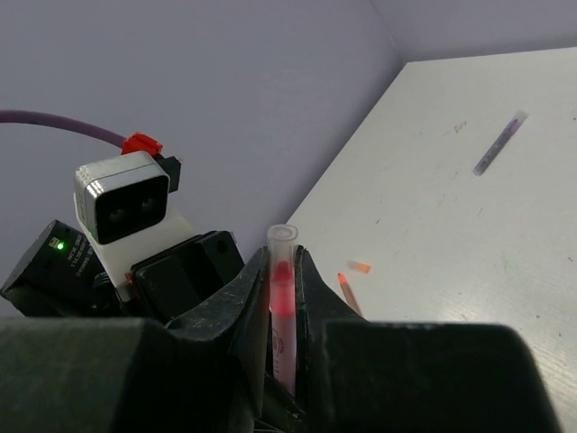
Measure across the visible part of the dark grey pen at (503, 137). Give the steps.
Actual span ~ 12.6 cm
Edges: (475, 174), (524, 112)
Span in pixels = sqrt((524 - 475)**2 + (174 - 112)**2) = 79 px
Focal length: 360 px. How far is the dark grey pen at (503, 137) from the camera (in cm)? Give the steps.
Depth = focal length * actual span / span in pixels = 360 * 12.6 / 79 = 57.4 cm
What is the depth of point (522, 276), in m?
0.415
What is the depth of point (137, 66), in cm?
58.3
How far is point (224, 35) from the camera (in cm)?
63.9
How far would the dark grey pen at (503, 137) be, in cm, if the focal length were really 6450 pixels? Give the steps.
Depth = focal length * actual span / span in pixels = 6450 * 12.6 / 79 = 1028.7 cm
